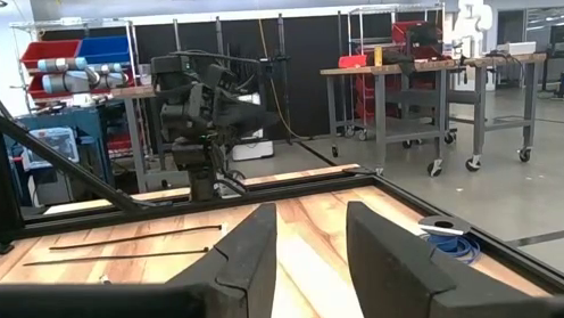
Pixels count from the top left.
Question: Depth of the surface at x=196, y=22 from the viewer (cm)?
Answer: 435 cm

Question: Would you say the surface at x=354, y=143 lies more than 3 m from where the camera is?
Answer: Yes

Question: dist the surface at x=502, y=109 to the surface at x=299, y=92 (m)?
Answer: 2.22 m

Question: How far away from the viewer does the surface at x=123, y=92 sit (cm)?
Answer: 246 cm

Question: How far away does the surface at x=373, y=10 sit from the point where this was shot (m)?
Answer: 4.80 m

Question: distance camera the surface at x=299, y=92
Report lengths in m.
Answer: 4.59 m

